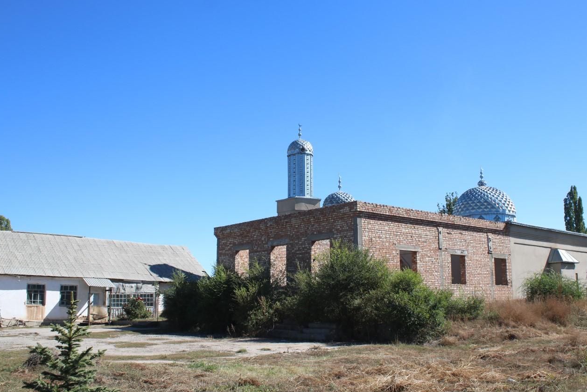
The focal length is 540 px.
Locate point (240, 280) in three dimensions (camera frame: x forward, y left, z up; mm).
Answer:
(19238, 1870, -3011)

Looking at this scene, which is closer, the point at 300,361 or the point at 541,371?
the point at 541,371

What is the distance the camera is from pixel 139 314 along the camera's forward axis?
2875 cm

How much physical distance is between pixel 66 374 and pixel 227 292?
15331 millimetres

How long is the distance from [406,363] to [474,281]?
500 inches

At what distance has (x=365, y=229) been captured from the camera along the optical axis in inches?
720

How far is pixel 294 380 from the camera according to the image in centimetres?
834

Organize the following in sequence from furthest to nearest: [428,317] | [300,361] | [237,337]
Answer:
[237,337]
[428,317]
[300,361]

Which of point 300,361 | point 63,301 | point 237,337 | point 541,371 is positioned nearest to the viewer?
point 541,371

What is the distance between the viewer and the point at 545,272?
939 inches

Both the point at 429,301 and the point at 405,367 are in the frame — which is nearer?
the point at 405,367

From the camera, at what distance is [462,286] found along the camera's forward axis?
819 inches

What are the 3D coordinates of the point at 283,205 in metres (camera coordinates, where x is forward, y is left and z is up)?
(29.52, 0.50, -0.52)

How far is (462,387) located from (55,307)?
990 inches

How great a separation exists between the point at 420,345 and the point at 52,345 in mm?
10106

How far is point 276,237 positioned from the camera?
70.6 feet

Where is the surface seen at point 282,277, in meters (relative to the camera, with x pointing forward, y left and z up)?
(20.19, 0.40, -3.07)

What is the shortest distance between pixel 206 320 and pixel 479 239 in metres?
11.4

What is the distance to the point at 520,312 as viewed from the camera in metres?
16.7

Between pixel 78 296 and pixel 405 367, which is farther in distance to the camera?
pixel 78 296

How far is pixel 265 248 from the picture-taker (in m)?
22.1

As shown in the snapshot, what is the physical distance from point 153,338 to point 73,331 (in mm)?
14496

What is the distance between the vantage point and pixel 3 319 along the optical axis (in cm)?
2583
